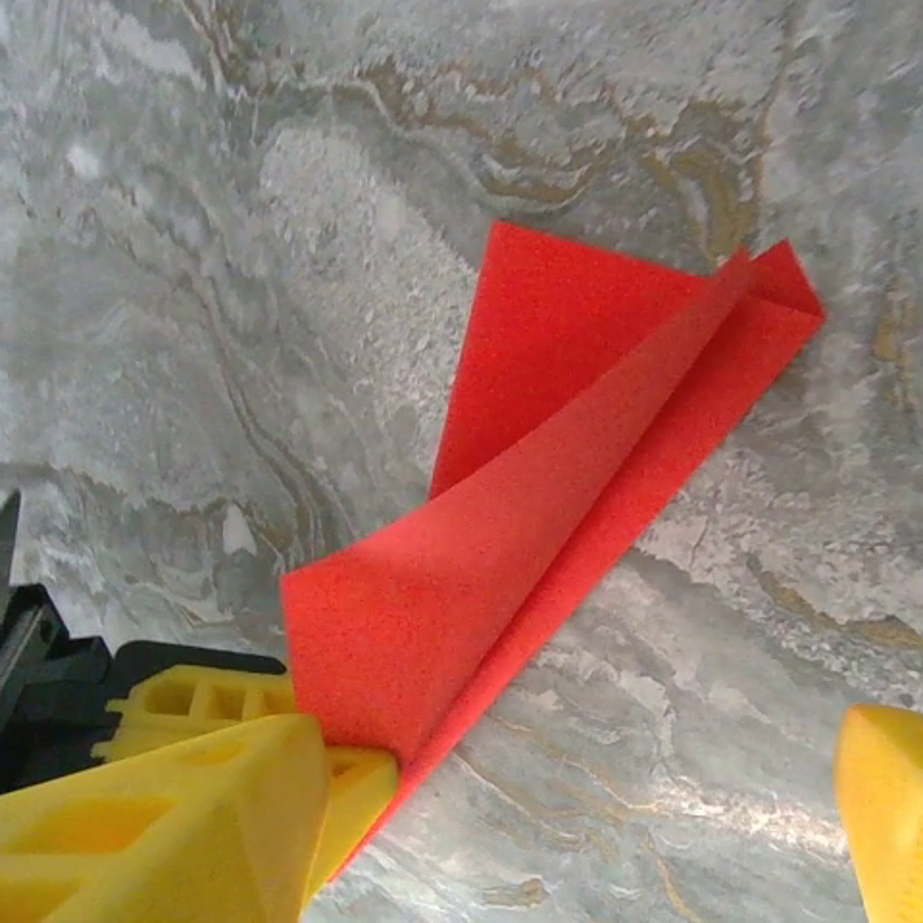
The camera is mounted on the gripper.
- Identify whether the red paper at <650, 399> is left or right of the gripper in the image.
- Right, as far as I can tell.
- Measure how far the red paper at <650, 399> sits above or below the gripper's centerline in the wrist view. (in metres)
- Moving 0.027 m up aligns it.
- 0.08 m forward along the gripper axis — would that still leave it short of the red paper at <650, 399>?
- no
